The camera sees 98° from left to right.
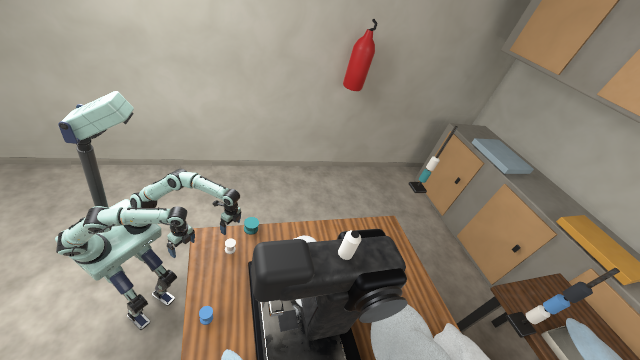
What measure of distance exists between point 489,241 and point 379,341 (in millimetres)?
2077

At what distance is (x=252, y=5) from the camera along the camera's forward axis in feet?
7.373

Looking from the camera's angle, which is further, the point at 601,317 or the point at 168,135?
the point at 168,135

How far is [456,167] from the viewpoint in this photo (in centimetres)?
319.1

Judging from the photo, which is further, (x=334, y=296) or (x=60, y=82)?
(x=60, y=82)

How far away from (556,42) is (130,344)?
3.934m

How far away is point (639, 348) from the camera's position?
5.939 feet

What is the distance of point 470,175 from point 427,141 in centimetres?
101.4

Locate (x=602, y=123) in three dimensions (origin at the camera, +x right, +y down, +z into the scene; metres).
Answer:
(2.612, -0.522, 2.565)

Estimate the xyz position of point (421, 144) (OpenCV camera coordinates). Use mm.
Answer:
(1428, -500, 3903)

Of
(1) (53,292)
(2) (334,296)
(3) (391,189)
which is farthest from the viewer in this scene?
(3) (391,189)

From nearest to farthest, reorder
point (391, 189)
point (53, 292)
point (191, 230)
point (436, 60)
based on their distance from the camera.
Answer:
point (191, 230) < point (53, 292) < point (436, 60) < point (391, 189)

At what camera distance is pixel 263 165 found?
3.422 m

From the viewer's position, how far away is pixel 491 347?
7.785 ft

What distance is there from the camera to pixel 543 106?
302.9 centimetres

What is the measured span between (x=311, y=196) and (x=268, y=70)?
1420mm

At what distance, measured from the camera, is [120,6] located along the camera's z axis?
2040mm

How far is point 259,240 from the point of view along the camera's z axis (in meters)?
1.714

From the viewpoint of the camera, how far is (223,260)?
5.131 ft

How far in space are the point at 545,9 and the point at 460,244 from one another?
7.750ft

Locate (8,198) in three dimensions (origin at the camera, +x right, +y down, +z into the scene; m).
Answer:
(-2.655, 0.158, 2.365)

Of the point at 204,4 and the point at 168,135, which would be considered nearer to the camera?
the point at 204,4

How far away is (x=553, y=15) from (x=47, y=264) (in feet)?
14.641
